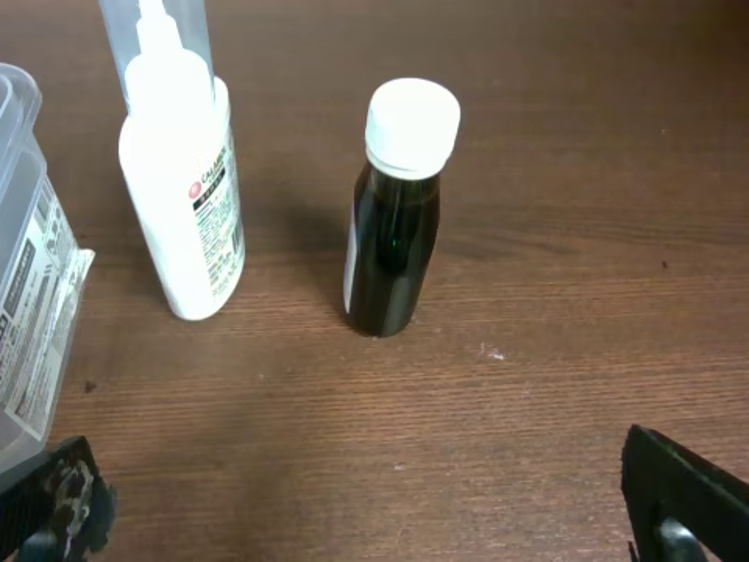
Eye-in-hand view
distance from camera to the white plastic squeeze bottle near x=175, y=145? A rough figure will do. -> Looks like 17 centimetres.
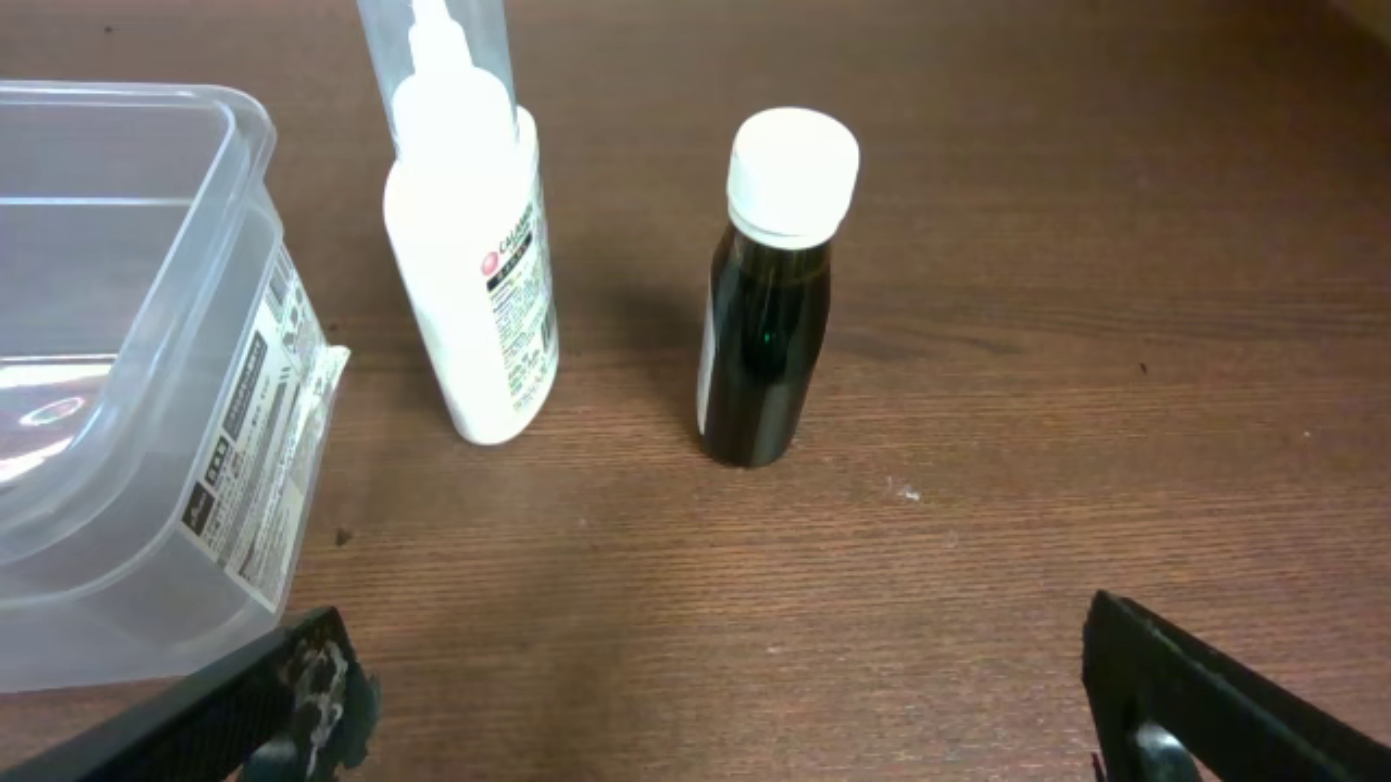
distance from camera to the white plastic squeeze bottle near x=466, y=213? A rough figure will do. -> Looks like 17 centimetres.
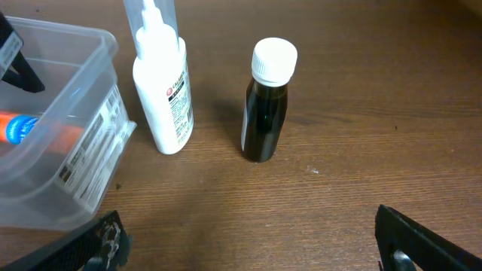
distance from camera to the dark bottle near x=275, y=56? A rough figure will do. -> Looks like 16 centimetres.
